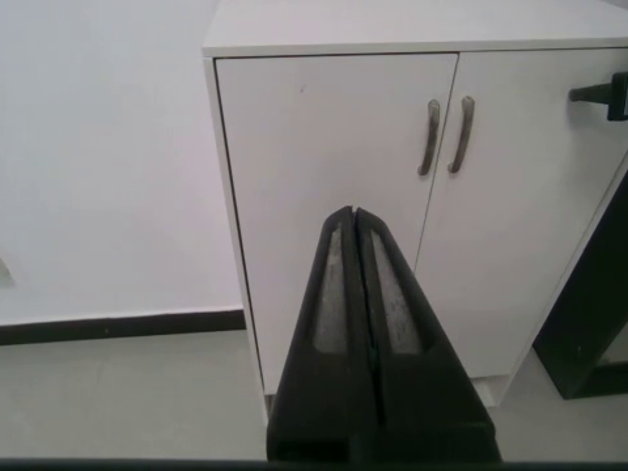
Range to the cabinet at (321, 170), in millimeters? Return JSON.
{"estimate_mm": 475}
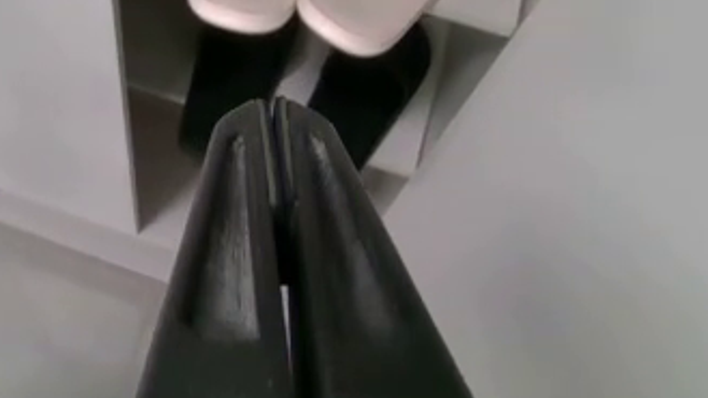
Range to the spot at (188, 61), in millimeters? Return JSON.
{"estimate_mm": 685}
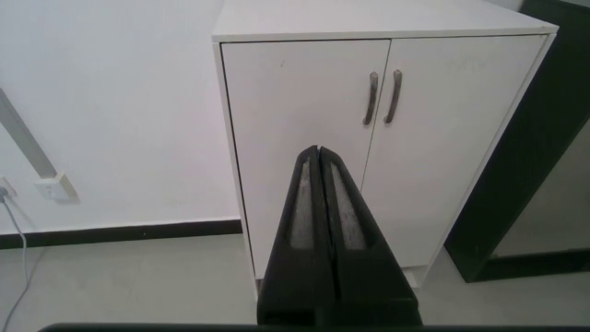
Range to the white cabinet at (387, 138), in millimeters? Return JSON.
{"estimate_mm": 524}
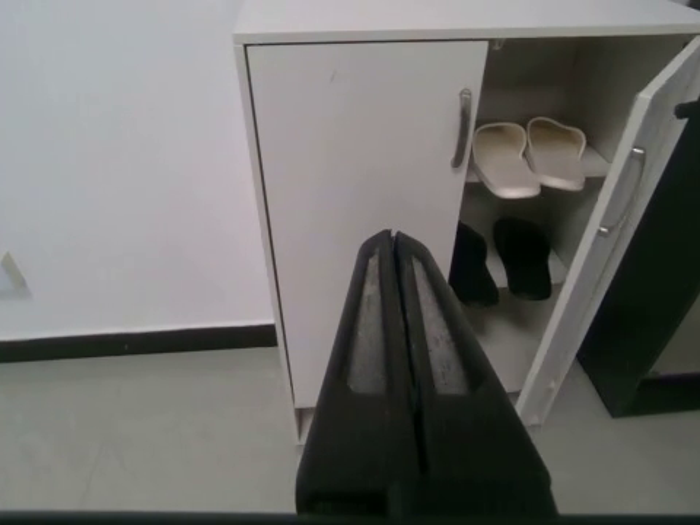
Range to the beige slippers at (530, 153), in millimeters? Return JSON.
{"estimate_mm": 653}
